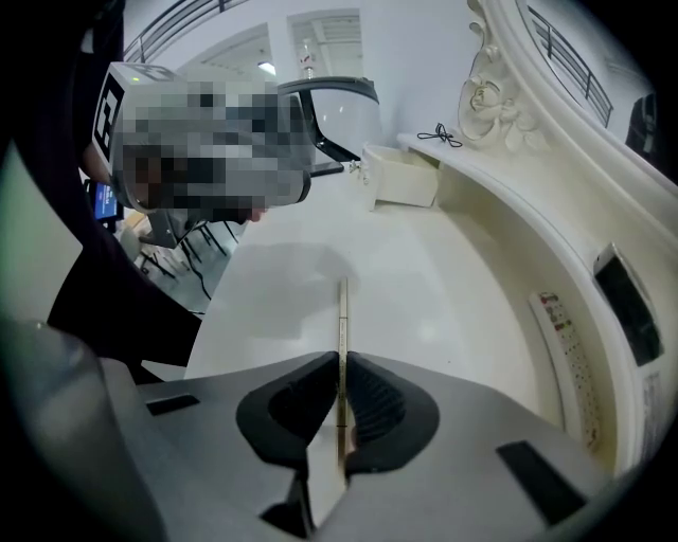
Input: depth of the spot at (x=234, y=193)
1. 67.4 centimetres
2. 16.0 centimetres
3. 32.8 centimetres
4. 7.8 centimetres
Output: 4
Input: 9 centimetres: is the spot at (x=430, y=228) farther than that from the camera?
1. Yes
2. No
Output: 1
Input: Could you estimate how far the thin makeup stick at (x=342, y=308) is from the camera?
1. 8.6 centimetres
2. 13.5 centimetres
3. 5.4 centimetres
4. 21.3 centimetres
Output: 2
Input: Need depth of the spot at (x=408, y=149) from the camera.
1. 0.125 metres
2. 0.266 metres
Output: 2
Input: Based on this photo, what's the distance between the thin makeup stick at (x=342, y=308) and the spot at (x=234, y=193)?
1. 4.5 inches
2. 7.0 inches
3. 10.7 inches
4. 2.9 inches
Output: 1
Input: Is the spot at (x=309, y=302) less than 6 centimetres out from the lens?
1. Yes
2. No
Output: 2
